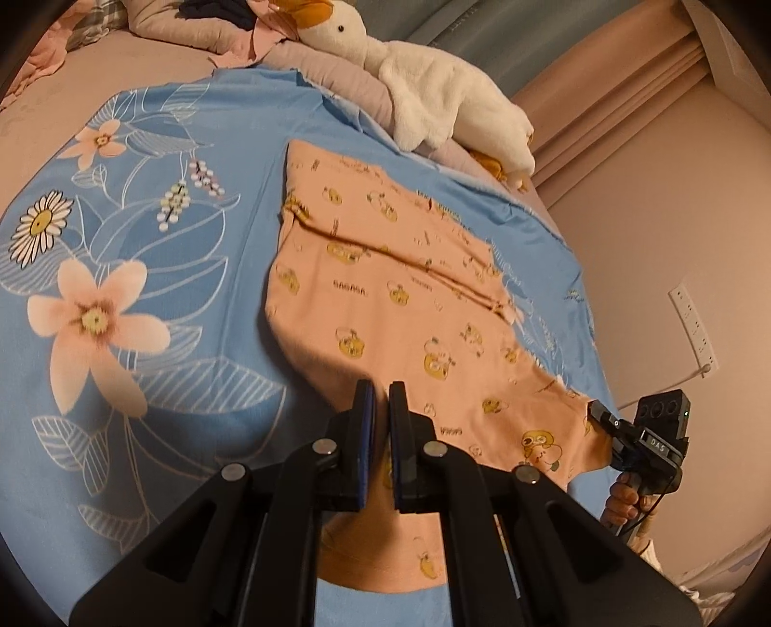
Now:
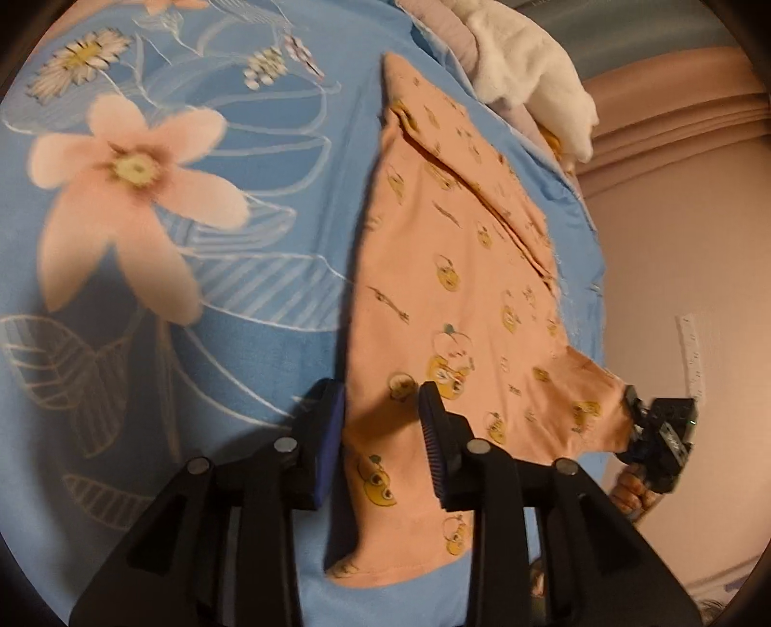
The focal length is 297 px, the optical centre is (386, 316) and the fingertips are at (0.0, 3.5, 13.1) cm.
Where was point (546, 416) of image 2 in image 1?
[493, 449]
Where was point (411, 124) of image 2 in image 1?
[305, 214]
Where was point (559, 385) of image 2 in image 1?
[511, 415]
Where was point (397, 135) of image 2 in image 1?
[292, 229]
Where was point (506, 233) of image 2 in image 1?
[434, 280]
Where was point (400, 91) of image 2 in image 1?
[293, 184]
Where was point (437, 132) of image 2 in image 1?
[338, 210]
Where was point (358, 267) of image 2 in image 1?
[260, 355]
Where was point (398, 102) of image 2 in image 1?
[290, 196]
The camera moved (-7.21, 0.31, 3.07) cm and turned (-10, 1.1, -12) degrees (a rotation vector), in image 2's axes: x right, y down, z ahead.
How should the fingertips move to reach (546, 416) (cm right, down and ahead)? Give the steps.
In image 1: (493, 449)
Lens distortion: too large to triangulate
Depth by eye ≈ 24.4 cm
Right of the camera ≈ 15.4 cm
Down from the camera ≈ 9.6 cm
Offset = (right, down, depth) − fingertips = (15.4, 9.6, 24.4) − (0.0, 3.5, 13.1) = (15.4, 6.1, 11.3) cm
Between the fingers? no
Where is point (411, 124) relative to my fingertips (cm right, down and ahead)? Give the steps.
In image 1: (305, 214)
Lens distortion: too large to triangulate
Depth by eye ≈ 20.2 cm
Right of the camera ≈ 2.0 cm
Down from the camera ≈ -15.4 cm
Offset = (right, down, depth) − fingertips = (2.0, -15.4, 20.2) − (0.0, 3.5, 13.1) = (2.0, -18.9, 7.1) cm
Between the fingers? no
